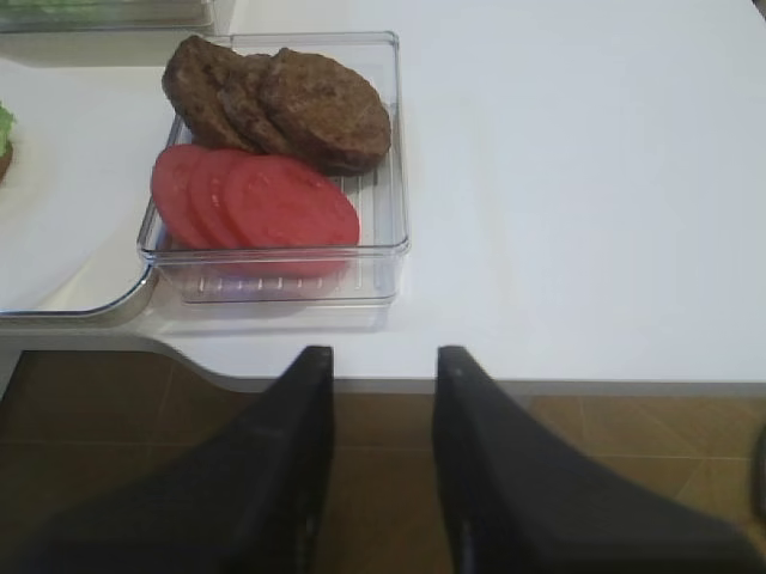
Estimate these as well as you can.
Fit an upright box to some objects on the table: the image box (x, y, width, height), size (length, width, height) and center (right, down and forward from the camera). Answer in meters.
1. clear plastic container: [138, 32, 271, 273], [0.192, 0.134, 0.051], [-0.054, -0.079, 0.355] m

